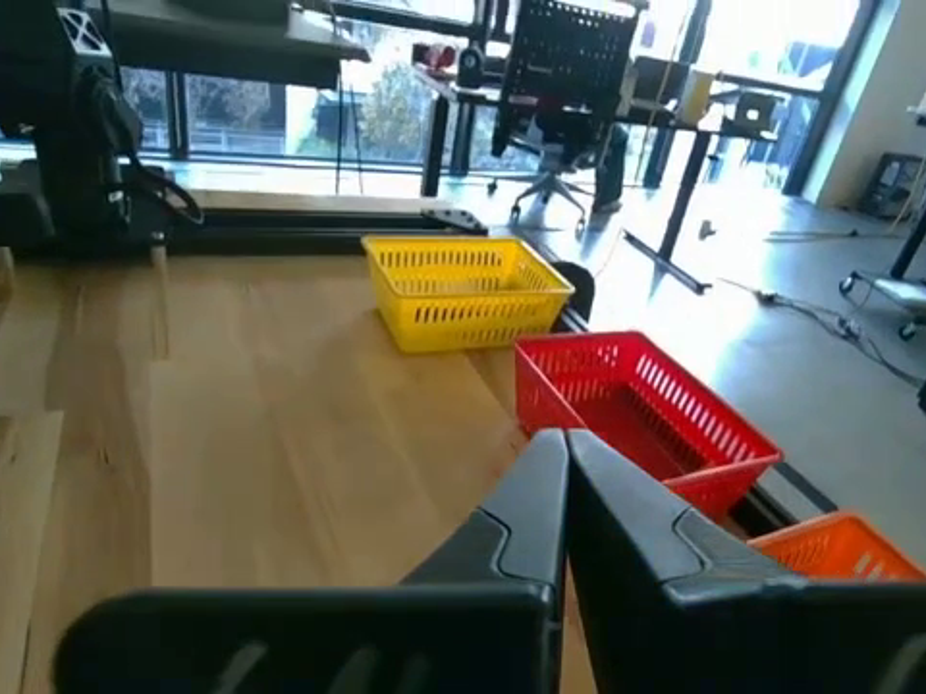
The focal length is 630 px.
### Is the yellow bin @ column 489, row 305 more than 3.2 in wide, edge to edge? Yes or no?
Yes

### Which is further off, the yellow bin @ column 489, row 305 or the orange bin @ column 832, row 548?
The yellow bin

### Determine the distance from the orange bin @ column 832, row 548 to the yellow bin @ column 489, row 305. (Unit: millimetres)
282 mm

